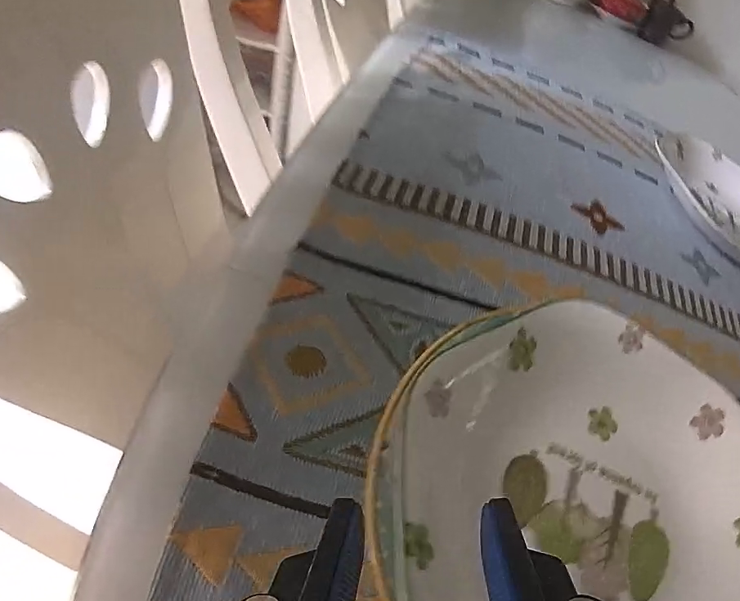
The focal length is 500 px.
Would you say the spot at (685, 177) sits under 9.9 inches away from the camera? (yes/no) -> no
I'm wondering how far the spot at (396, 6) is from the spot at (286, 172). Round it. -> roughly 23 inches
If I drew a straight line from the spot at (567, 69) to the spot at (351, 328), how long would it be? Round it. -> roughly 19 inches
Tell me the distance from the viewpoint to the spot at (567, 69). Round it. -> roughly 21 inches
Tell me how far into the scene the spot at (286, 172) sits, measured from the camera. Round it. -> roughly 12 inches
